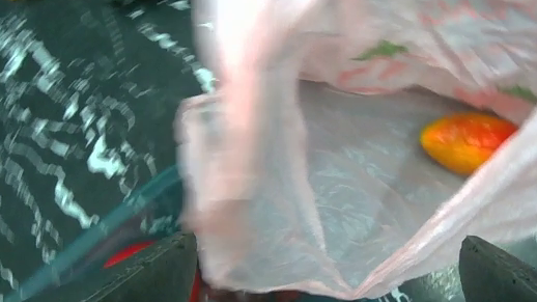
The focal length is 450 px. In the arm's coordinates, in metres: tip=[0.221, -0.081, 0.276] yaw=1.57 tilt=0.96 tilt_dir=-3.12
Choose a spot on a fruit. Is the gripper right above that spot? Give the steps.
Fruit: pixel (460, 139)
Spot straight below the gripper: (338, 234)
Gap right in the image ≈ 0.103 m
Gap up in the image ≈ 0.078 m
Image right, in the arm's axes = (cos(yaw), sin(yaw)) = (cos(1.57), sin(1.57)) = (0.001, 1.000)
Image up, in the arm's axes = (-sin(yaw), cos(yaw)) = (-1.000, 0.001)
Move = gap right × image right + gap up × image up = 0.103 × (0.001, 1.000) + 0.078 × (-1.000, 0.001) = (-0.078, 0.103) m
New position = tip + move = (0.221, -0.081) + (-0.078, 0.103) = (0.143, 0.022) m
Distance to move = √((-0.078)² + 0.103²) = 0.129 m
Lined up (within 0.02 m)? 0.129 ≥ 0.02, so no
